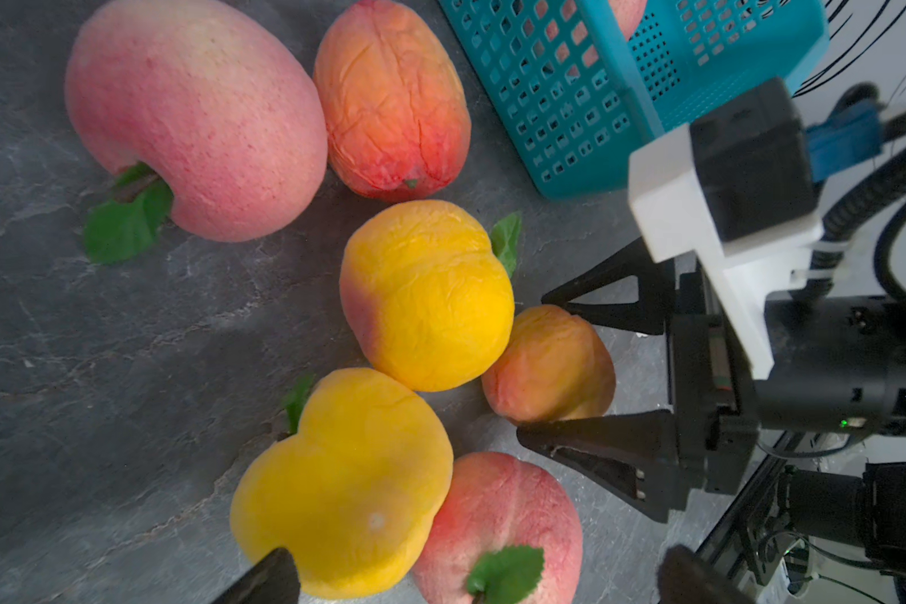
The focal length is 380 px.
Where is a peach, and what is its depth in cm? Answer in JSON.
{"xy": [189, 96], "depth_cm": 10.9}
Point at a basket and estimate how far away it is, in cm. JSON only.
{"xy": [589, 93], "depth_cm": 19.1}
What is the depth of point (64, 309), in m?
0.14
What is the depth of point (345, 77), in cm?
15.1
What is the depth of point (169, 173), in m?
0.12
